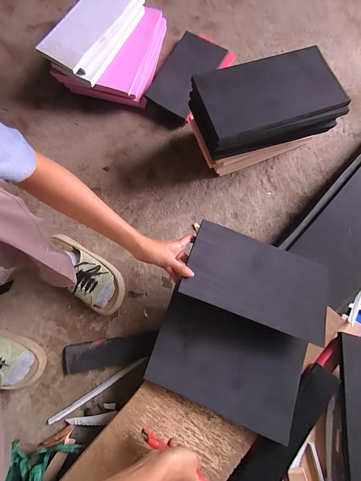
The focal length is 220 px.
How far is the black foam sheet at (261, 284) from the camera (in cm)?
41.4
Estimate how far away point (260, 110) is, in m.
0.424
